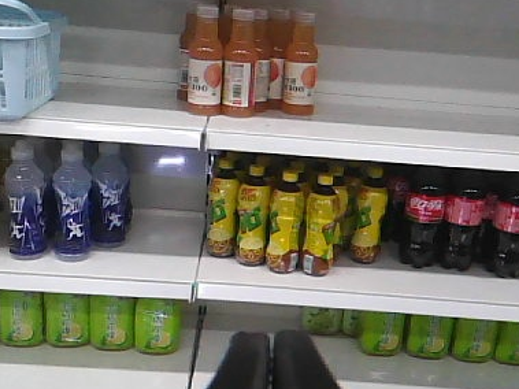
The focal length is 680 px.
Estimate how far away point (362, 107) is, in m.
1.475
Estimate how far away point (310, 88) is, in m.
1.351
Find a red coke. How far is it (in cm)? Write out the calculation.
Position in the image: (427, 197)
Endpoints: (404, 214), (442, 219)
Size in the image = sqrt((442 - 404)**2 + (219 - 214)**2) = 38 px
Actual size ~ 7.8 cm
Distance from the camera = focal length * actual size / size in the image = 680 * 7.8 / 38 = 139.6 cm
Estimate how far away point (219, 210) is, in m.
1.368
